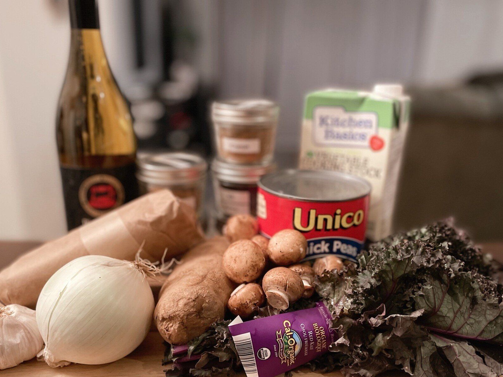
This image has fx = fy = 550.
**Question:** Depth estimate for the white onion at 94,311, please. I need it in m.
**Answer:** It's 0.362 m away.

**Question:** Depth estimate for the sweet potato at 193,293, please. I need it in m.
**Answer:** It's 0.378 m away.

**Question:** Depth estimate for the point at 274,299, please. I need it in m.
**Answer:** It's 0.387 m away.

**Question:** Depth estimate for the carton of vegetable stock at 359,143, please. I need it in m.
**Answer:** It's 0.509 m away.

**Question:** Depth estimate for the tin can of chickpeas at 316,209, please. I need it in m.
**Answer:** It's 0.432 m away.

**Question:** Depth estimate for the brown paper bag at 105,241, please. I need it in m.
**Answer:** It's 0.439 m away.

